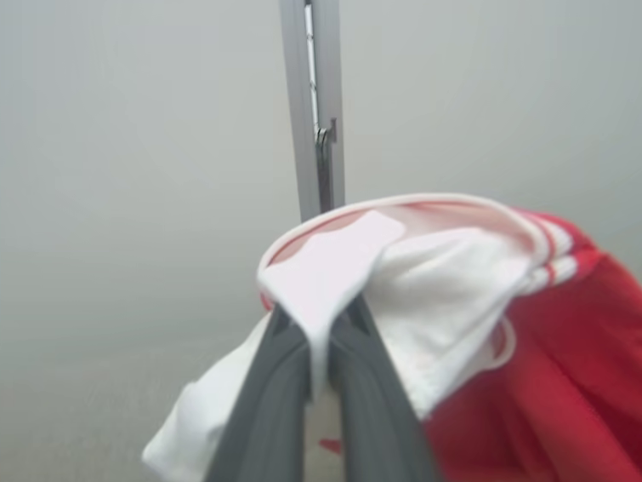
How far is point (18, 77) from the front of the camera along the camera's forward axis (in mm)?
477

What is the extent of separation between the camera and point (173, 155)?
0.545 metres

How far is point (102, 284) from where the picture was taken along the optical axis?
23.22 inches

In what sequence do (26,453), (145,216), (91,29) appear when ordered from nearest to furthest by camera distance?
(26,453) < (91,29) < (145,216)

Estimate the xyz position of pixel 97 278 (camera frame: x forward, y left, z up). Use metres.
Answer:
(0.585, 0.314, -0.052)

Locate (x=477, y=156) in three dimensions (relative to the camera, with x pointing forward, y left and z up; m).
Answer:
(0.630, -0.239, 0.129)

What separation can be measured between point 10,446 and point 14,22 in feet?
1.460

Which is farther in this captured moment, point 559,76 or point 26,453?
point 559,76

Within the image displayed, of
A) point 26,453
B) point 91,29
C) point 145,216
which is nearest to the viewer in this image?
point 26,453

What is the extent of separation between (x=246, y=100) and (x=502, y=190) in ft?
1.371

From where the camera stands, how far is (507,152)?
636 mm

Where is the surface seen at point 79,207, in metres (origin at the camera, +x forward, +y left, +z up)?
(0.545, 0.317, 0.044)

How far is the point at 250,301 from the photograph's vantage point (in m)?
0.645

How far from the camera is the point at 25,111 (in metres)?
0.492

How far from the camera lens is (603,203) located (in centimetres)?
69.8

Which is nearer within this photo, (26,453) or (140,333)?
(26,453)

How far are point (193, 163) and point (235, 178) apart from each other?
2.29 inches

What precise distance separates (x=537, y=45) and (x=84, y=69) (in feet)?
1.969

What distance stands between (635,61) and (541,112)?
6.57 inches

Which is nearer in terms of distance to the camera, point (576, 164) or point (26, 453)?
point (26, 453)

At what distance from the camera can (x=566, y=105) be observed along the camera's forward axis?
0.621 m

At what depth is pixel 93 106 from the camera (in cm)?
50.5

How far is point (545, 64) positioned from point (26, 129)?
2.297ft
